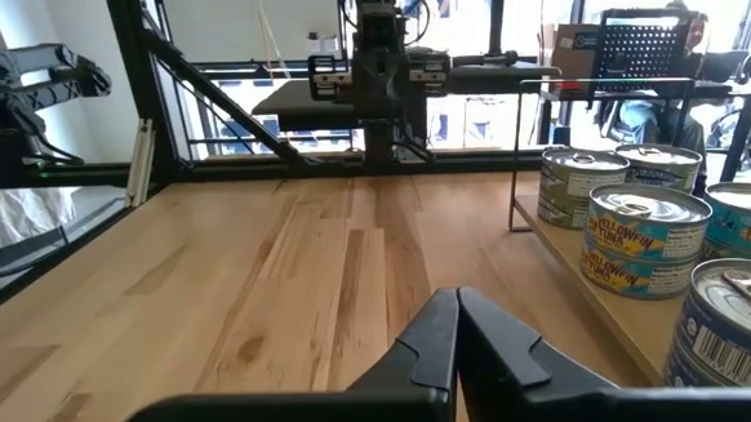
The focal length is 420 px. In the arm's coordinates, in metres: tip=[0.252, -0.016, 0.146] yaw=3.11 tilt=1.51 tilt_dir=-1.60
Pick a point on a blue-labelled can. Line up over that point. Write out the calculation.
Blue-labelled can: at (750, 329)
Where the gripper would land: below the picture
Error right in the picture ≈ 0.134 m
Error up in the picture ≈ 0.057 m
Picture right, in the arm's axes = (cos(yaw), sin(yaw)) = (cos(3.11), sin(3.11)) = (-1.000, 0.032)
Picture up, in the arm's axes = (-sin(yaw), cos(yaw)) = (-0.032, -1.000)
Move = error right × picture right + error up × picture up = 0.134 × (-1.000, 0.032) + 0.057 × (-0.032, -1.000) = (-0.136, -0.053) m
New position = tip + move = (0.252, -0.016) + (-0.136, -0.053) = (0.116, -0.069) m
Distance to move = √((-0.136)² + (-0.053)²) = 0.146 m
Lined up before moving (within 0.02 m)? 0.146 ≥ 0.02, so no
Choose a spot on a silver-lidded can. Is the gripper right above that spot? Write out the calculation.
Silver-lidded can: at (581, 169)
Where the gripper would land: below the picture
Error right in the picture ≈ 0.144 m
Error up in the picture ≈ 0.301 m
Picture right, in the arm's axes = (cos(yaw), sin(yaw)) = (cos(3.11), sin(3.11)) = (-1.000, 0.032)
Picture up, in the arm's axes = (-sin(yaw), cos(yaw)) = (-0.032, -1.000)
Move = error right × picture right + error up × picture up = 0.144 × (-1.000, 0.032) + 0.301 × (-0.032, -1.000) = (-0.154, -0.296) m
New position = tip + move = (0.252, -0.016) + (-0.154, -0.296) = (0.098, -0.312) m
Distance to move = √((-0.154)² + (-0.296)²) = 0.334 m
Lined up (within 0.02 m)? 0.334 ≥ 0.02, so no
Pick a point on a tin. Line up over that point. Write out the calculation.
Tin: at (663, 163)
Where the gripper would land: below the picture
Error right in the picture ≈ 0.233 m
Error up in the picture ≈ 0.319 m
Picture right, in the arm's axes = (cos(yaw), sin(yaw)) = (cos(3.11), sin(3.11)) = (-1.000, 0.032)
Picture up, in the arm's axes = (-sin(yaw), cos(yaw)) = (-0.032, -1.000)
Move = error right × picture right + error up × picture up = 0.233 × (-1.000, 0.032) + 0.319 × (-0.032, -1.000) = (-0.243, -0.312) m
New position = tip + move = (0.252, -0.016) + (-0.243, -0.312) = (0.009, -0.328) m
Distance to move = √((-0.243)² + (-0.312)²) = 0.395 m
Lined up before moving (within 0.02 m)? 0.395 ≥ 0.02, so no
